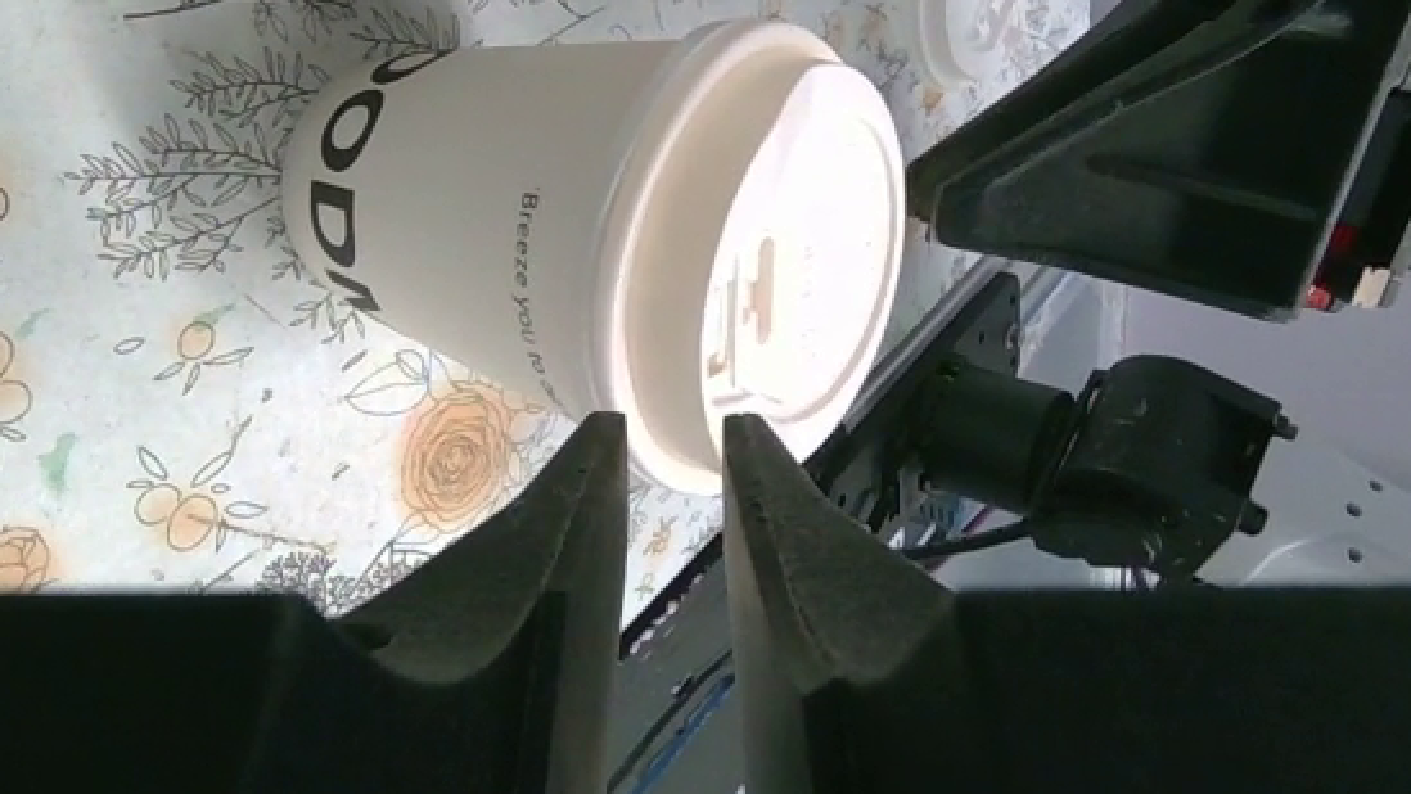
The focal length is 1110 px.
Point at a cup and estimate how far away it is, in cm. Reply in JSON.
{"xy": [602, 214], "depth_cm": 17.4}
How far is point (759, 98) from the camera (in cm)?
18.1
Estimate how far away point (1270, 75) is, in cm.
22.8
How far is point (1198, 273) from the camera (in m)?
0.241
